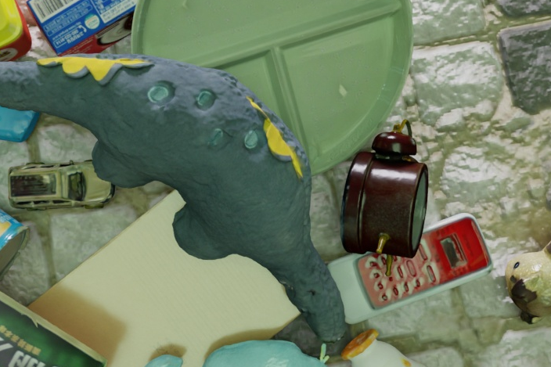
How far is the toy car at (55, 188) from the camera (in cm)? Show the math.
Edges: (8, 190), (115, 186)
Physical span ≈ 9.0 cm
Span in the image = √((115 - 8)² + (190 - 186)²) = 107 px
Focal length ≈ 720 px
Depth = focal length · physical span / span in the image = 720 · 9.0 / 107 = 60.6 cm
